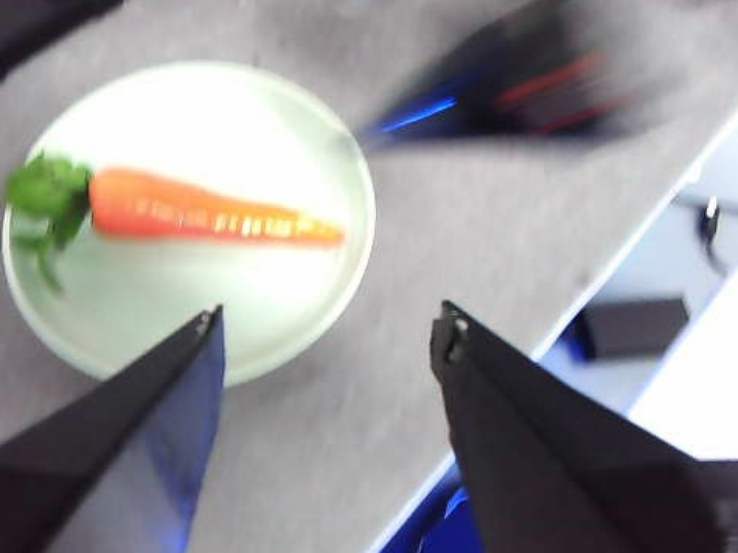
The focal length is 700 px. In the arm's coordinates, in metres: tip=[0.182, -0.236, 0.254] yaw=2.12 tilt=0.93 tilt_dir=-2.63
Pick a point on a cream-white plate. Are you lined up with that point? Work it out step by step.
Cream-white plate: at (232, 129)
Where the gripper would land if it went straight down: (308, 520)
Error right in the image ≈ -0.051 m
Error up in the image ≈ 0.225 m
Image right, in the arm's axes = (cos(yaw), sin(yaw)) = (cos(2.12), sin(2.12)) = (-0.522, 0.853)
Image up, in the arm's axes = (-sin(yaw), cos(yaw)) = (-0.853, -0.522)
Move = error right × image right + error up × image up = -0.051 × (-0.522, 0.853) + 0.225 × (-0.853, -0.522) = (-0.165, -0.161) m
Target = tip + move = (0.182, -0.236) + (-0.165, -0.161) = (0.017, -0.397) m
Length of the move = √((-0.165)² + (-0.161)²) = 0.231 m
Lined up (within 0.02 m)? 0.231 ≥ 0.02, so no
